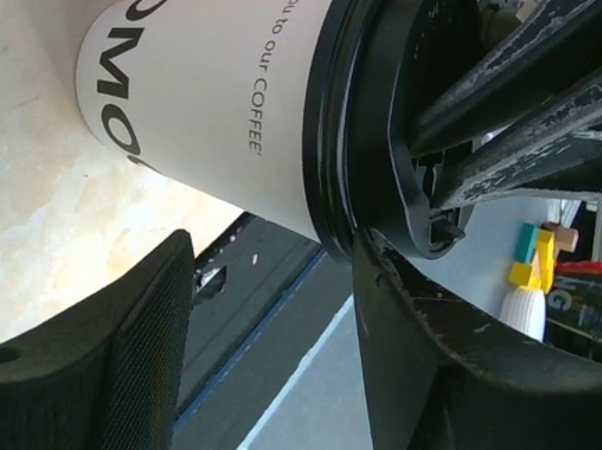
**Question:** How far must the end effector move forward until its tips are level with the takeout coffee cup @ [256, 84]?
**Answer:** 3.4 centimeters

**Question:** how far left or right do the fingers have to go to be in line with the takeout coffee cup @ [256, 84]
**Answer:** Left 0.4 centimeters

